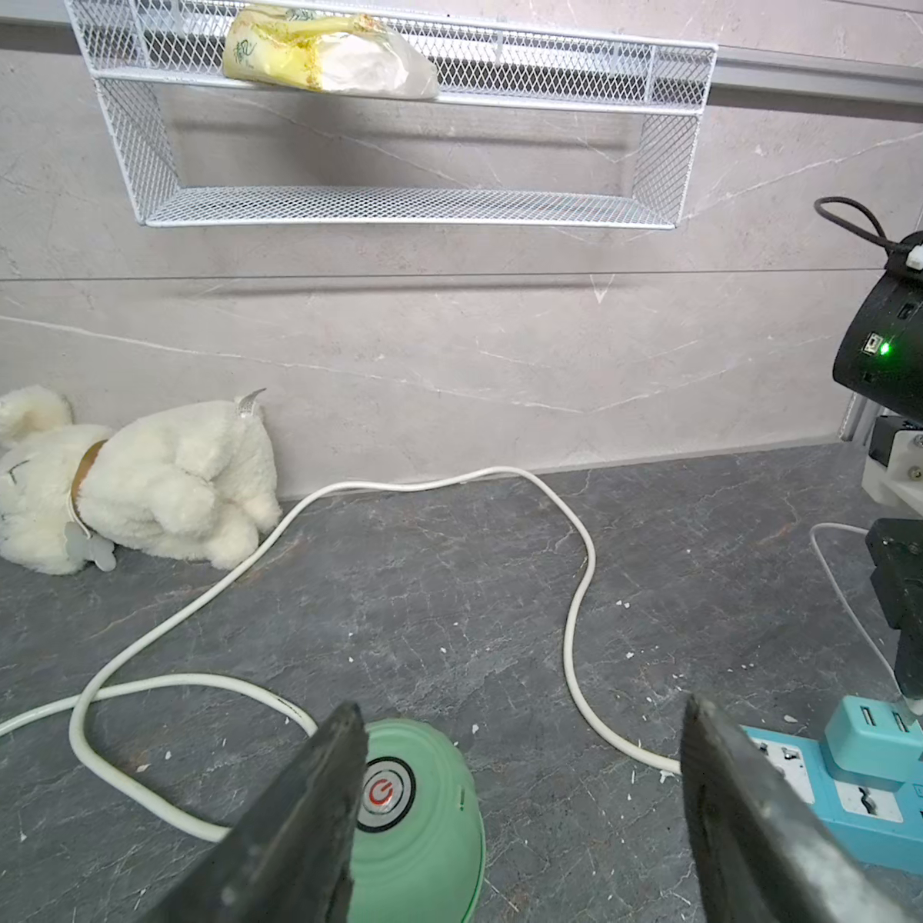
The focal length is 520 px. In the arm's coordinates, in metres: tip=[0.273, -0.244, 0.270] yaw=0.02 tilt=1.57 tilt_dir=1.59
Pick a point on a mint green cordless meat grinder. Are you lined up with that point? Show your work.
Mint green cordless meat grinder: at (428, 823)
Going straight down, the gripper lands: below the picture
Offset right in the picture ≈ -0.030 m
Offset up in the picture ≈ 0.065 m
Picture right, in the arm's axes = (cos(yaw), sin(yaw)) = (cos(0.02), sin(0.02)) = (1.000, 0.020)
Picture up, in the arm's axes = (-sin(yaw), cos(yaw)) = (-0.020, 1.000)
Move = offset right × picture right + offset up × picture up = -0.030 × (1.000, 0.020) + 0.065 × (-0.020, 1.000) = (-0.031, 0.064) m
New position = tip + move = (0.273, -0.244) + (-0.031, 0.064) = (0.242, -0.180) m
Distance to move = √((-0.031)² + 0.064²) = 0.071 m
Lined up (within 0.02 m)? 0.071 ≥ 0.02, so no
